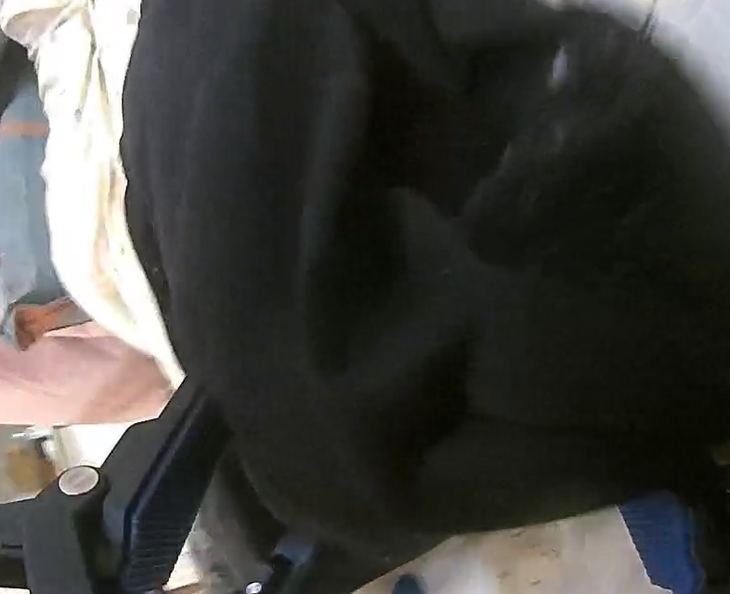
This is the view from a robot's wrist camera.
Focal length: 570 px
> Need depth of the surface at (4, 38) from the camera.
Estimated at 101.9 centimetres.
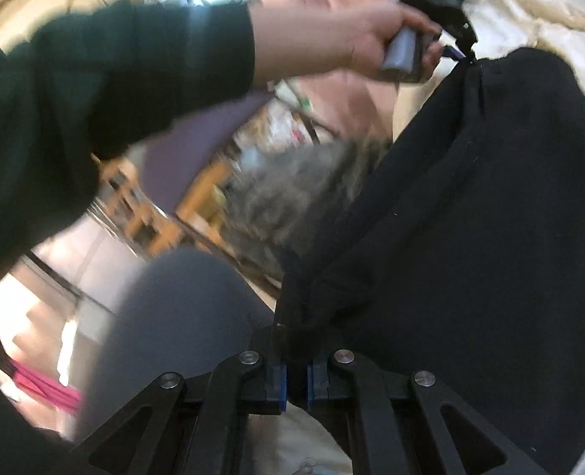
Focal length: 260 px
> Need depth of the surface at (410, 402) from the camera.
Estimated at 5.9 centimetres.
